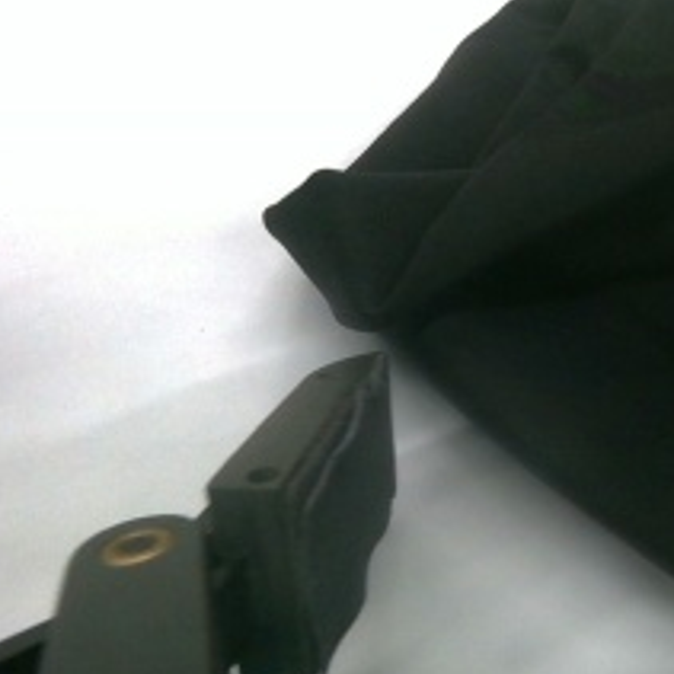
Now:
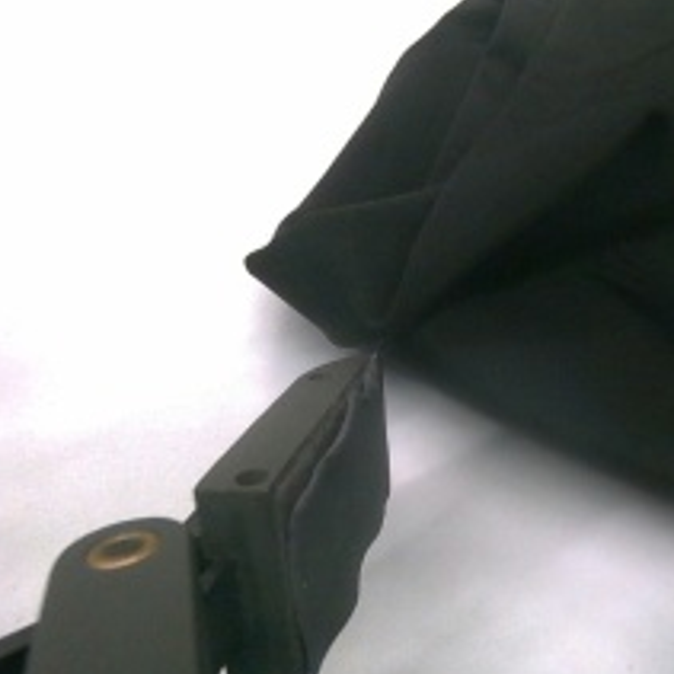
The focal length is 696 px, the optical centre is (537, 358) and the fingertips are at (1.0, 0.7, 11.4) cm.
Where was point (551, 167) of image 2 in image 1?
[602, 168]
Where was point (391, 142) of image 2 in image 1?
[441, 120]
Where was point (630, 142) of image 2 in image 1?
out of view
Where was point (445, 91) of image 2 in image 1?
[502, 79]
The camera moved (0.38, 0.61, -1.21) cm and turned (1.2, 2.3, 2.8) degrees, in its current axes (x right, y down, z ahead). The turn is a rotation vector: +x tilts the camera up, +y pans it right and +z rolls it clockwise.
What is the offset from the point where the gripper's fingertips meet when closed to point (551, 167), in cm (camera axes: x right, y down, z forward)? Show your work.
Same point in image 1: (602, 168)
Lens distortion: small
Without the rotation = (602, 168) rotated by (-1.2, -2.3, -2.8) degrees = (565, 182)
Shift in y = 182 - 167 = 15 px
Pixels from centre = 182 - 358 = -176 px
Depth = (focal length * move down - pixels from centre * move ahead) / shift = (696 * 0.61 - (-176) * (-1.21)) / 15 = (424.56 - 212.96) / 15 = 211.6 / 15 = 14.1 cm
Right of the camera = (x - centre x) * depth / focal length = (551 - 537) * 14.1 / 696 = 0.3 cm
Down from the camera = (y - centre y) * depth / focal length = (167 - 358) * 14.1 / 696 = -3.9 cm
From the fingertips = (right, down, depth) - fingertips = (0.3, -3.9, 14.1) - (1.0, 0.7, 11.4) = (-0.7, -4.6, 2.7) cm
If I closed now, would that point be between the fingertips? no
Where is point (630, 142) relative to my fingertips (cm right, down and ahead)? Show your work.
Same point in image 1: out of view, so can't triangulate
Depth ~ 14.7 cm
Right of the camera = (x - centre x) * depth / focal length = (630 - 537) * 14.7 / 696 = 2.0 cm
Down from the camera = (y - centre y) * depth / focal length = (142 - 358) * 14.7 / 696 = -4.6 cm
From the fingertips = (right, down, depth) - fingertips = (2.0, -4.6, 14.7) - (1.0, 0.7, 11.4) = (1.0, -5.3, 3.3) cm
If I closed now, would that point be between the fingertips? no
